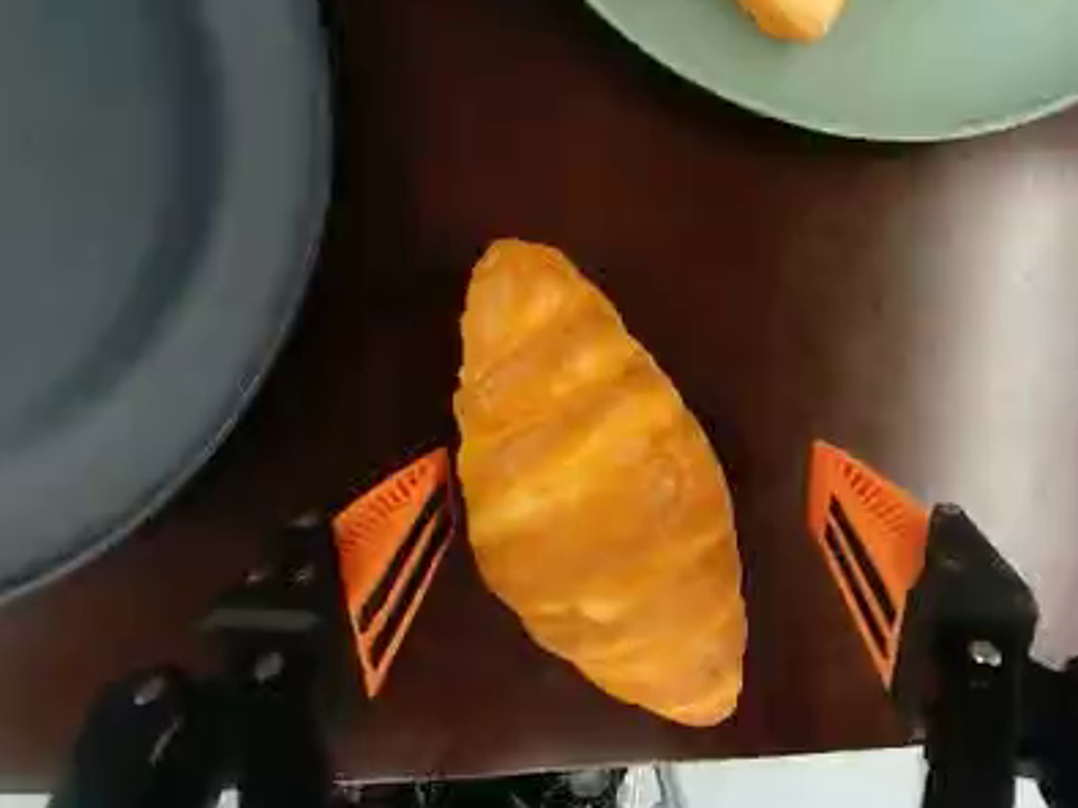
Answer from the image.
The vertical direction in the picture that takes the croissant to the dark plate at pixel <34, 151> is up.
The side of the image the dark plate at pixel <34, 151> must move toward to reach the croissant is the right.
